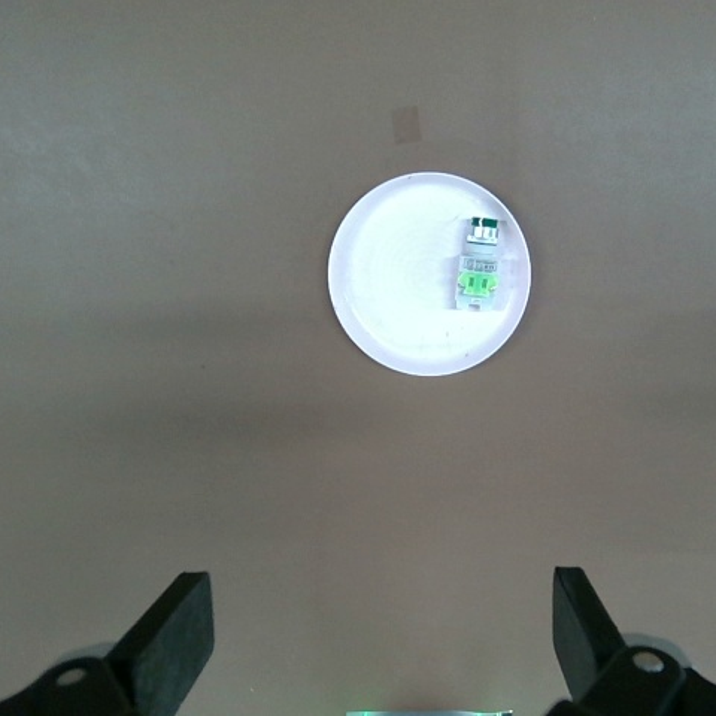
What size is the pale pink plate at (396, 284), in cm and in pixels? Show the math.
Physical size ≈ 18.8 cm
Opposite edges: (429, 172), (429, 376)
Size in pixels = 376 - 172 = 204 px
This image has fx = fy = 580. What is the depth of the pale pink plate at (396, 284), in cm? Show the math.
Depth = focal length × physical size / size in pixels = 580 × 18.8 / 204 = 53.5 cm
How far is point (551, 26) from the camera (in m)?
0.49
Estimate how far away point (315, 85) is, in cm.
50.4
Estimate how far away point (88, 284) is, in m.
0.55
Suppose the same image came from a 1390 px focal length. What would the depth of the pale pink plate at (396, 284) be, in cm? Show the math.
Depth = focal length × physical size / size in pixels = 1390 × 18.8 / 204 = 128.1 cm
